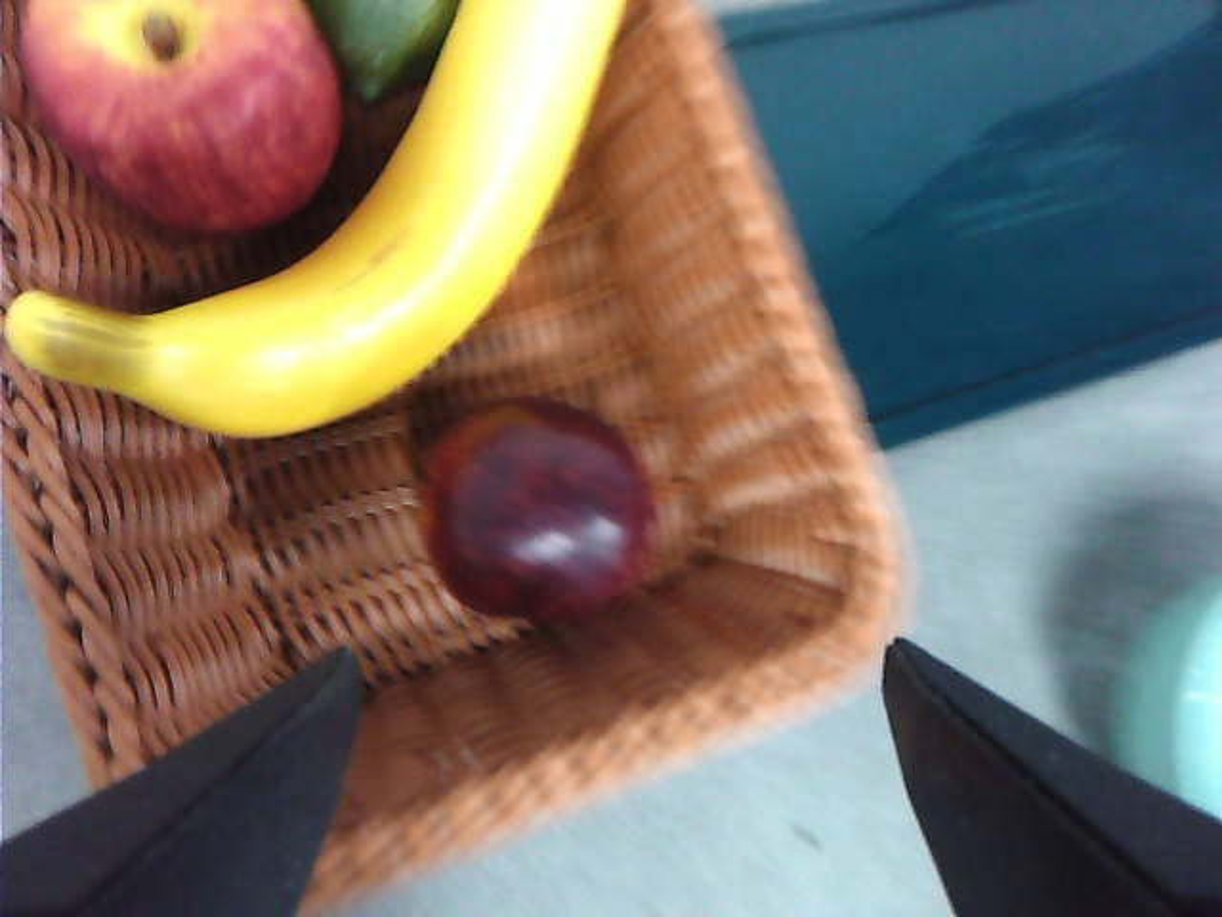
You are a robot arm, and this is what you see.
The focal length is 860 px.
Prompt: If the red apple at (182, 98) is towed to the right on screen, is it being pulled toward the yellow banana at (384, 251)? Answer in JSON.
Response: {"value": "yes"}

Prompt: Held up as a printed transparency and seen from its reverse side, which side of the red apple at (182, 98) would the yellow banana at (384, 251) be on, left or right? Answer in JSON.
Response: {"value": "left"}

